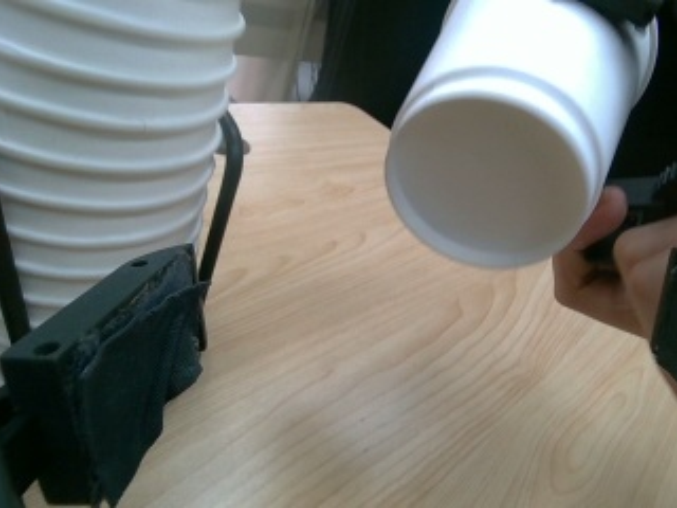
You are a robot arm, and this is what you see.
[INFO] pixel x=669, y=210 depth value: 13.8 centimeters.
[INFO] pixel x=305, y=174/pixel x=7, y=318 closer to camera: Pixel x=7, y=318.
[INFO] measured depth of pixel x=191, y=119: 15.0 centimeters.
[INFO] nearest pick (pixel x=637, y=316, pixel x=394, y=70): Pixel x=637, y=316.
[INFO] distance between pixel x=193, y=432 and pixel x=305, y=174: 28.4 centimeters.
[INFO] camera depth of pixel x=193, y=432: 21.9 centimeters.
